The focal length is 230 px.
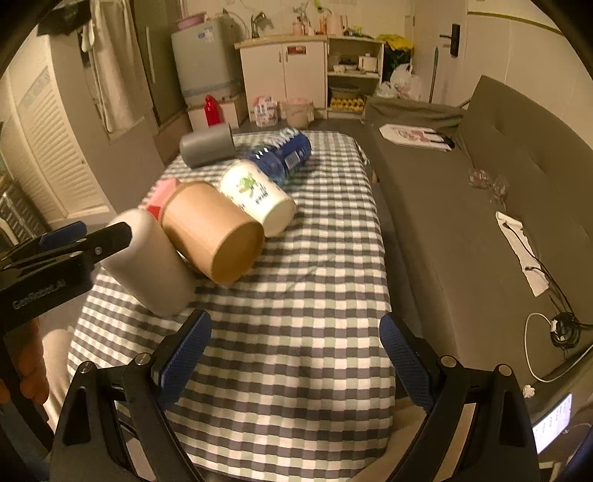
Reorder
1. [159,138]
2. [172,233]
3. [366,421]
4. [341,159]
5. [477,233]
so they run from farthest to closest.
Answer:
[159,138] > [477,233] > [341,159] > [172,233] > [366,421]

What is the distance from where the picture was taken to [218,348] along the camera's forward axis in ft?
0.618

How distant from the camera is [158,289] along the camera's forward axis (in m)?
0.180

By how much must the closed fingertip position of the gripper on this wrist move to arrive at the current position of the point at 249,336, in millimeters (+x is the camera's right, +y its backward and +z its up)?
(-44, -67, -43)

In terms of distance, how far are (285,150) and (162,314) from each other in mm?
262

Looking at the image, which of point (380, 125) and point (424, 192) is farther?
point (380, 125)

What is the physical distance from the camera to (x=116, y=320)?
203mm

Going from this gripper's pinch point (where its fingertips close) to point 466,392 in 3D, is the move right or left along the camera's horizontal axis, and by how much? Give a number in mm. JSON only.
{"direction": "right", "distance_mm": 54}

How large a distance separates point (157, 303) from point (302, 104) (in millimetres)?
1744

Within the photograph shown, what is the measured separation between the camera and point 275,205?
23.5 centimetres

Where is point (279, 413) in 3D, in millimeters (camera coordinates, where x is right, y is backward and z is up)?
(-14, -151, -133)

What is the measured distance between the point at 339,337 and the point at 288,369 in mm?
53

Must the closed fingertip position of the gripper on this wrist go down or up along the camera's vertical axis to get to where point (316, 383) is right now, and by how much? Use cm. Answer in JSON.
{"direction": "down", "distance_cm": 7.5}

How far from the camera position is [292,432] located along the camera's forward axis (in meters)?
0.139

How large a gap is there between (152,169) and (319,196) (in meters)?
1.546

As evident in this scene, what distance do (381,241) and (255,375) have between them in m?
0.201

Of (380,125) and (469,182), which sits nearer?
(469,182)

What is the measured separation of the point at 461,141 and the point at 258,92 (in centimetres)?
161.6

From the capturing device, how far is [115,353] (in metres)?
0.176

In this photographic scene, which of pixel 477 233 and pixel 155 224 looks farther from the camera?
pixel 477 233

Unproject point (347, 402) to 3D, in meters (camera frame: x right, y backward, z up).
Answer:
(0.042, -0.152, -0.125)

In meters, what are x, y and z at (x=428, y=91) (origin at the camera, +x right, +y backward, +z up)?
(1.025, -1.234, 1.226)

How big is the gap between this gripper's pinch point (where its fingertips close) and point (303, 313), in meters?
0.081

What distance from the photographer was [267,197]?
0.780 ft

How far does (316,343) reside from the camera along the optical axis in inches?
7.43

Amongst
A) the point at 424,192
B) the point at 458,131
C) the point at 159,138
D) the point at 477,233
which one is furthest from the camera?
the point at 159,138

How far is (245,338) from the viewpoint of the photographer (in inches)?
7.67
